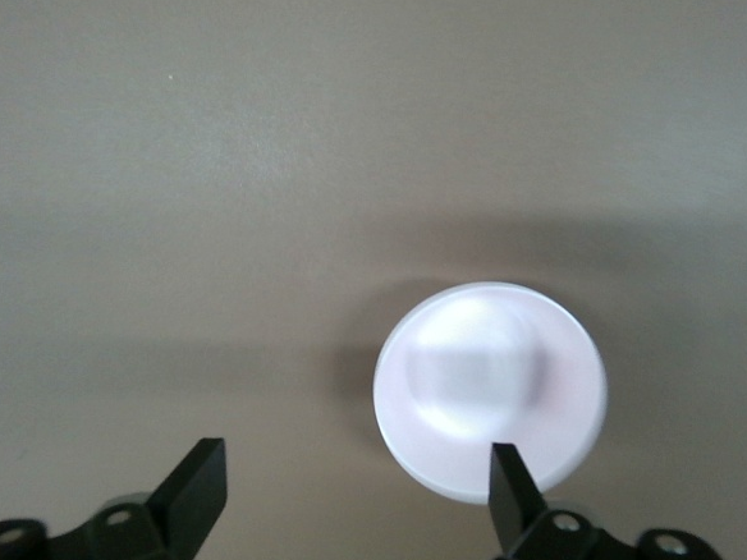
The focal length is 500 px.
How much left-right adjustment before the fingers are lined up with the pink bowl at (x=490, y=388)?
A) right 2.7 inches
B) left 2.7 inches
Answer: A)
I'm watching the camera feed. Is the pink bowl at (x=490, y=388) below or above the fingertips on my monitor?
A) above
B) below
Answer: A)
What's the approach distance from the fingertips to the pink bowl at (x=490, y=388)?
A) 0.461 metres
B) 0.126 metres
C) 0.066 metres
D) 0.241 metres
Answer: B)
